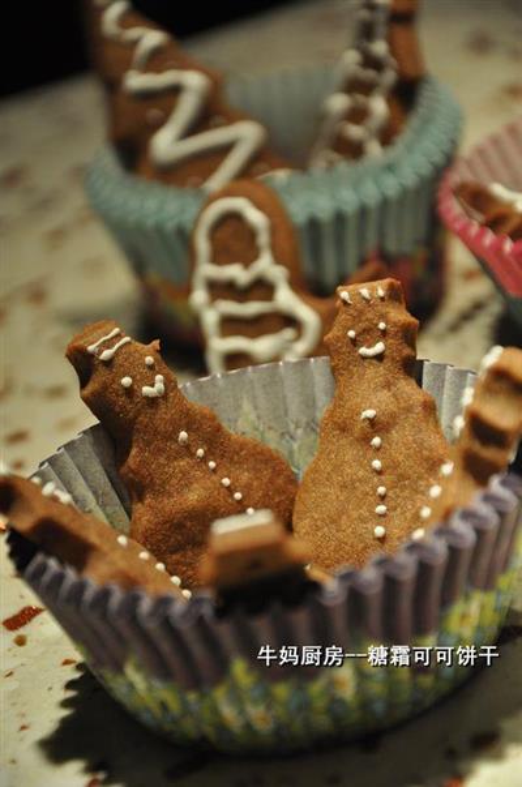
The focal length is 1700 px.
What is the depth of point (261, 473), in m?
0.263
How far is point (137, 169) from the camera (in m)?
0.350
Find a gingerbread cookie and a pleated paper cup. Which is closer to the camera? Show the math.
Gingerbread cookie: pixel (369, 433), depth: about 25.4 cm
Pleated paper cup: pixel (308, 197), depth: about 32.3 cm
Depths: 25.4 < 32.3
Closer: gingerbread cookie
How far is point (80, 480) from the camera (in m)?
0.261
